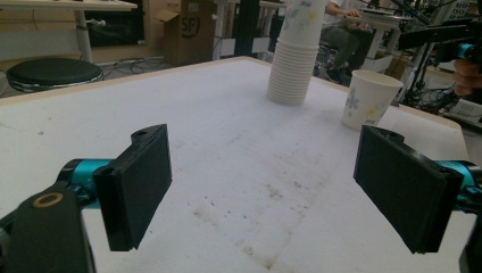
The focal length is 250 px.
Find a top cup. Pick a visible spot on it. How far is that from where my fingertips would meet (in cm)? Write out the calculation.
Where the fingertips would meet: pixel (262, 152), depth ≈ 11.4 cm
Top cup: pixel (300, 32), depth ≈ 38.4 cm
Forward = object depth − fingertip depth = 38.4 − 11.4 = 27.0 cm
Right of the fingertips ≈ 8.3 cm
Down from the fingertips ≈ -17.0 cm
Total distance = √(forward² + right² + down²) = √(27.0² + 8.3² + (-17.0)²) = 33.0 cm
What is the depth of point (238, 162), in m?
0.275
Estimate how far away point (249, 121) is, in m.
0.365
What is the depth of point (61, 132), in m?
0.277
